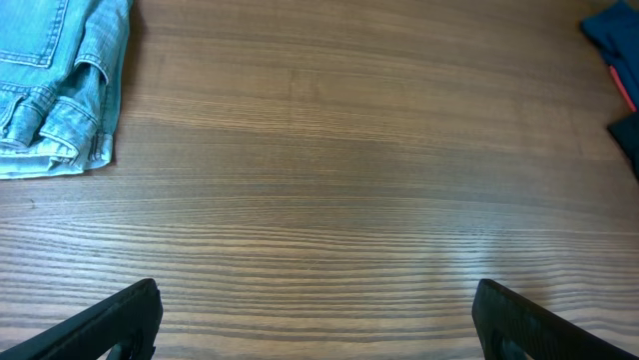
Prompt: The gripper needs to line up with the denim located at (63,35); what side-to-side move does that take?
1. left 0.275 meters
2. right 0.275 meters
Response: 1. left 0.275 meters

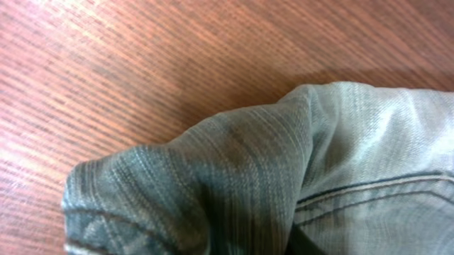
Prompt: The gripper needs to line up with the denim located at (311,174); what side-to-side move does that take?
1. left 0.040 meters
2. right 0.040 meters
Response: 2. right 0.040 meters

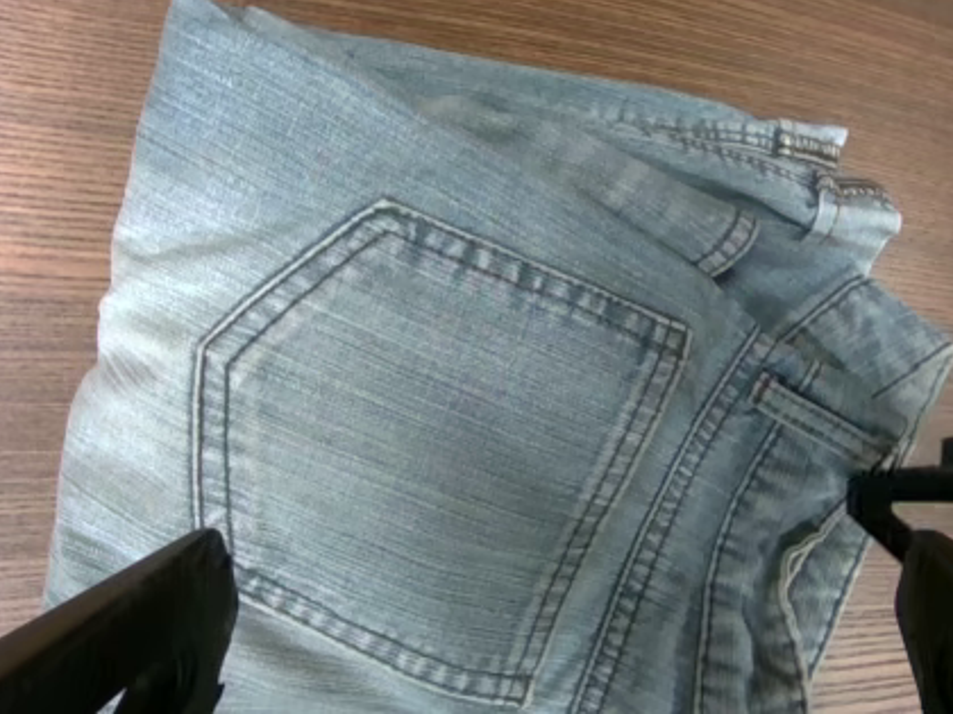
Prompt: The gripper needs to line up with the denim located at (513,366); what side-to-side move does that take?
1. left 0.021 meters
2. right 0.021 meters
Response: 1. left 0.021 meters

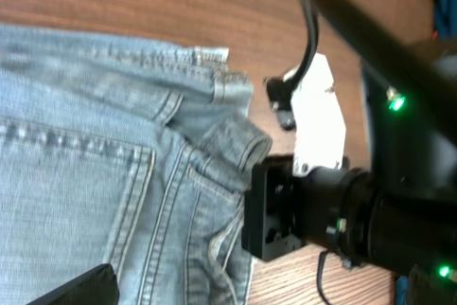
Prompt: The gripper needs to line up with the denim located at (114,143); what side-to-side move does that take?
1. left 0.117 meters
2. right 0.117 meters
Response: 1. left 0.117 meters

